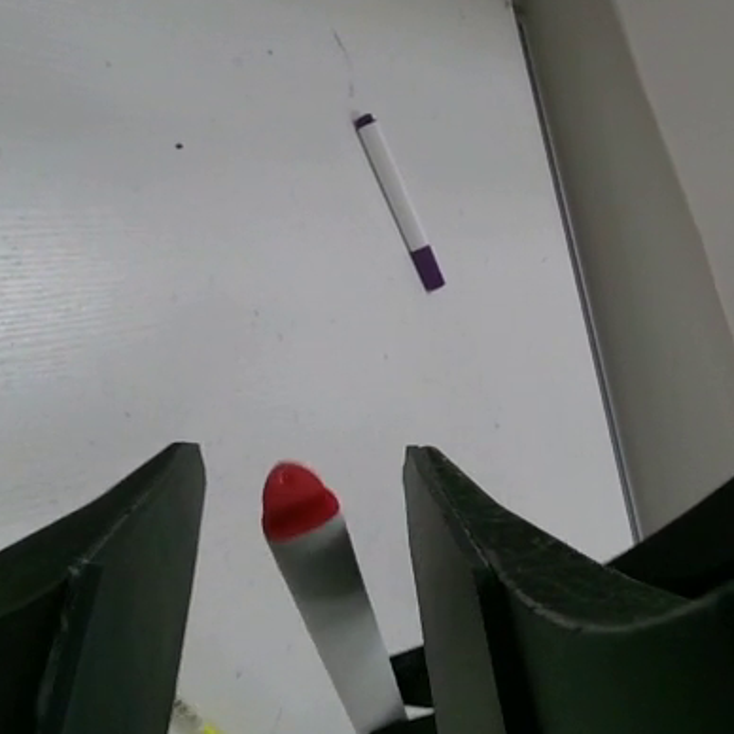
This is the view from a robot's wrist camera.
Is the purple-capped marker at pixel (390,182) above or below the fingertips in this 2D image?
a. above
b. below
a
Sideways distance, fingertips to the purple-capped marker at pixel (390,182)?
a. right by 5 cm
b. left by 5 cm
a
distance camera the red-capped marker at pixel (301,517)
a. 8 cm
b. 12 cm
b
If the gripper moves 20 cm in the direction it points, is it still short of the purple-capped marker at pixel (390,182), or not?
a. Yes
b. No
a
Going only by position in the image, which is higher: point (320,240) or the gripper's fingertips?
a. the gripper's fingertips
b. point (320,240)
b
